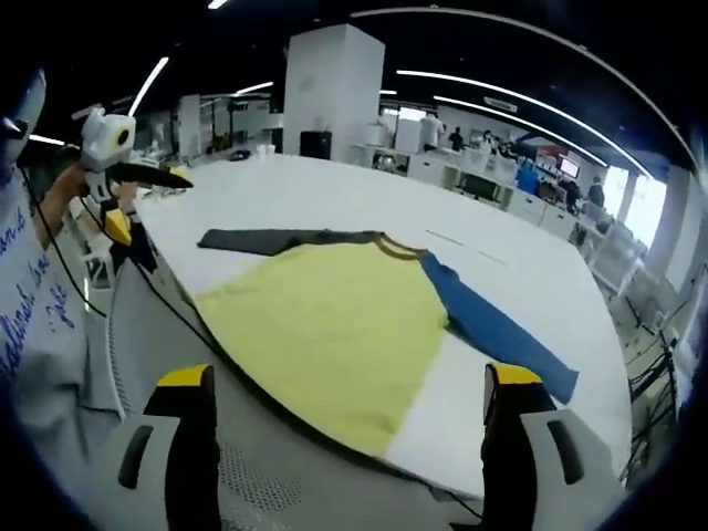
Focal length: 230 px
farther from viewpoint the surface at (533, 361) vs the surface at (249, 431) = surface at (533, 361)
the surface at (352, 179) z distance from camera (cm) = 104.9
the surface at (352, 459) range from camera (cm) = 18.6
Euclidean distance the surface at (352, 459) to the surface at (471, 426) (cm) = 15.3
